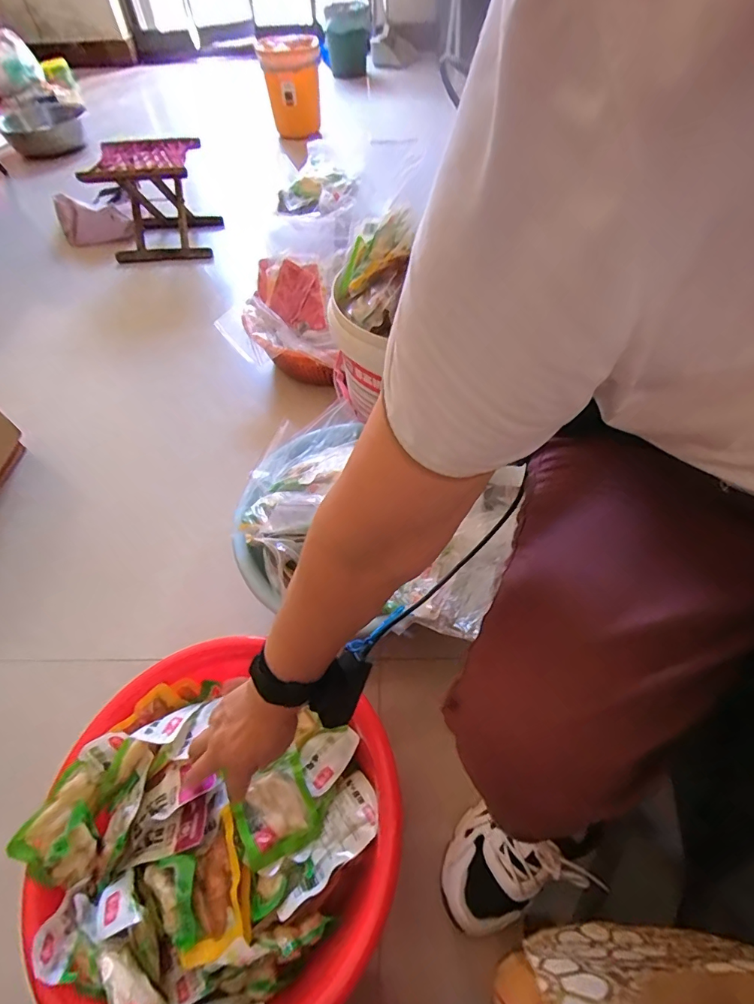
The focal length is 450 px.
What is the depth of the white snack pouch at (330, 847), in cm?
48.1
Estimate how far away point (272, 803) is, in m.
0.47
